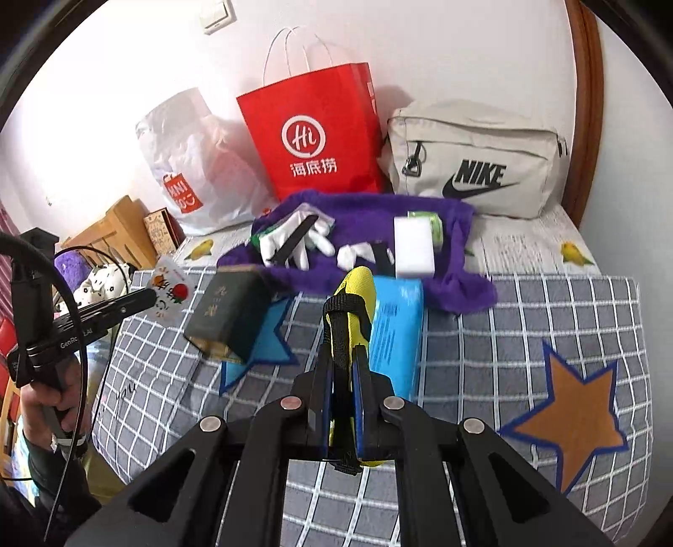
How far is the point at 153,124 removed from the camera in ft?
1.016

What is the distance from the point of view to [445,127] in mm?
350

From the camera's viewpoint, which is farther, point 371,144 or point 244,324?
point 371,144

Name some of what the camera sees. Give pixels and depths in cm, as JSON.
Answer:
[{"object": "blanket", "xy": [525, 328], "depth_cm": 25.1}]

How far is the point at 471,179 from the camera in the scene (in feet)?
1.210

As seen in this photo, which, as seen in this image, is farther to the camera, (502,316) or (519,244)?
(519,244)

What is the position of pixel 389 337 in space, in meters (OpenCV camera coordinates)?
(0.043, 0.047, 0.229)

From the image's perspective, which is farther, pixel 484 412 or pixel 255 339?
pixel 255 339

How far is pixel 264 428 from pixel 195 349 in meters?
0.339

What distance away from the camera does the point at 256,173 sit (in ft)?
1.683

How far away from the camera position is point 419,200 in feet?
1.367

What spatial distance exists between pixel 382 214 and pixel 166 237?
2.733ft

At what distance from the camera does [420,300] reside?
0.845ft

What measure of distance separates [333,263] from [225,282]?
0.161m

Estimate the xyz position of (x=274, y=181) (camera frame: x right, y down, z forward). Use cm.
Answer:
(-14.4, -22.2, 50.6)

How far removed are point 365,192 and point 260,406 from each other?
401 millimetres

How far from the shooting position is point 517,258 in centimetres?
33.0

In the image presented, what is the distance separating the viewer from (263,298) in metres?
0.348
